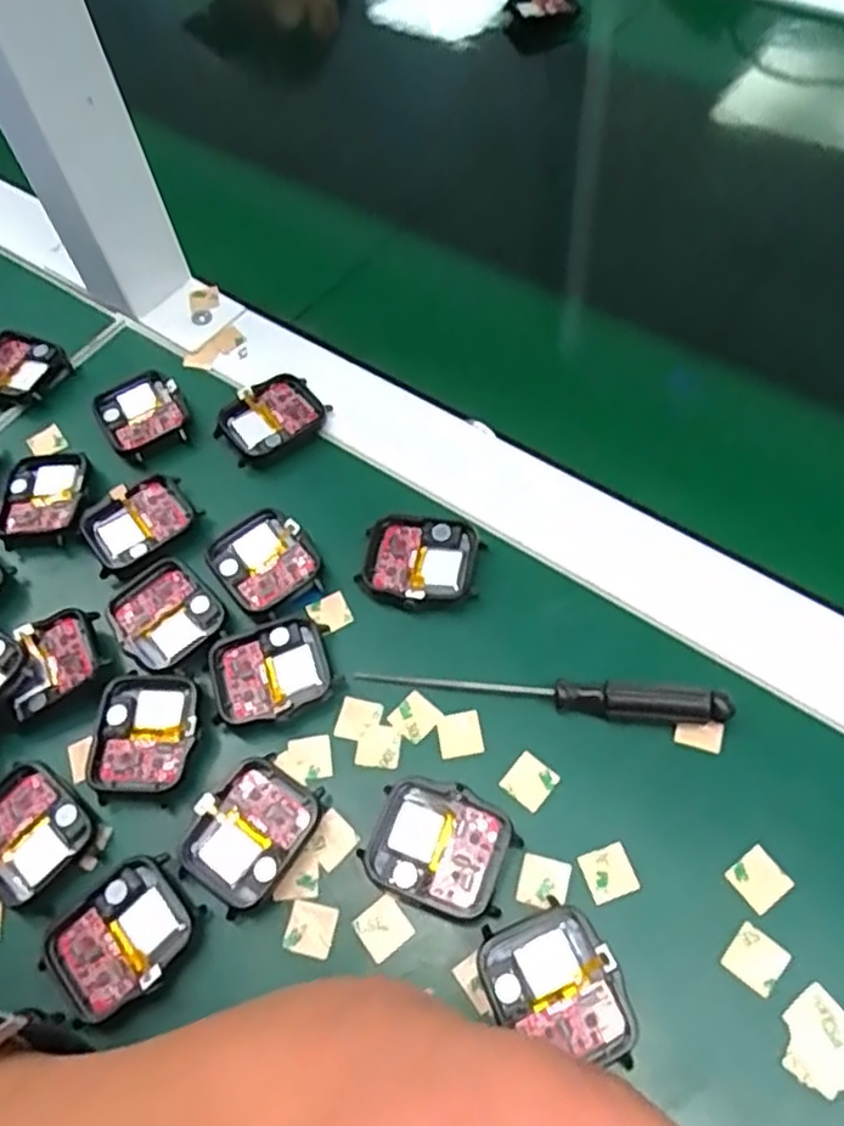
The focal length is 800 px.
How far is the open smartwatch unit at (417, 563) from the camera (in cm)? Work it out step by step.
Edge pixels: (355, 578), (473, 578)
Actual size ≈ 4.7 cm
Size in the image = 473 - 355 = 118 px
Distance = focal length * actual size / size in the image = 800 * 4.7 / 118 = 31.9 cm
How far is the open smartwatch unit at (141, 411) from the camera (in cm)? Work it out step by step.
Edge pixels: (106, 436), (184, 398)
Actual size ≈ 4.0 cm
Size in the image = sqrt((184 - 106)^2 + (436 - 398)^2) = 87 px
Distance = focal length * actual size / size in the image = 800 * 4.0 / 87 = 36.8 cm
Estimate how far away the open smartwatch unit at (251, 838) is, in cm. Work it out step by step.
Edge pixels: (290, 776), (206, 889)
Actual size ≈ 4.8 cm
Size in the image = sqrt((290 - 206)^2 + (889 - 776)^2) = 141 px
Distance = focal length * actual size / size in the image = 800 * 4.8 / 141 = 27.2 cm
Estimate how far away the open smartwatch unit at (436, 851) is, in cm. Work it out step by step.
Edge pixels: (377, 820), (500, 874)
Actual size ≈ 4.4 cm
Size in the image = sqrt((500 - 377)^2 + (874 - 820)^2) = 134 px
Distance = focal length * actual size / size in the image = 800 * 4.4 / 134 = 26.3 cm
